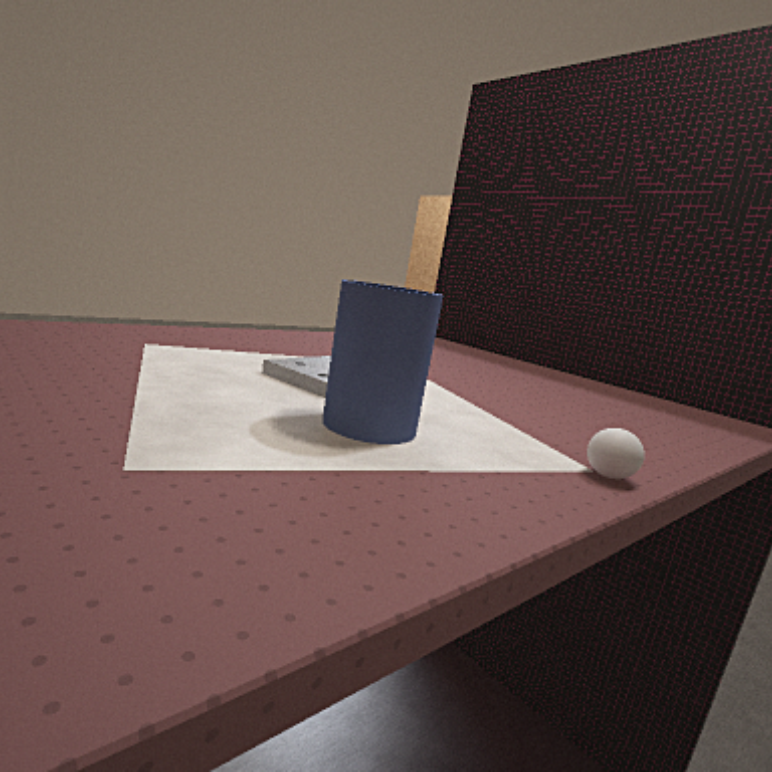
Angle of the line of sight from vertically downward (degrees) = 77
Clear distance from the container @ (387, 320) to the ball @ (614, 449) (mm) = 134
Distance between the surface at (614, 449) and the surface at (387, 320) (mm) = 197
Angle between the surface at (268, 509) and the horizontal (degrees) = 0
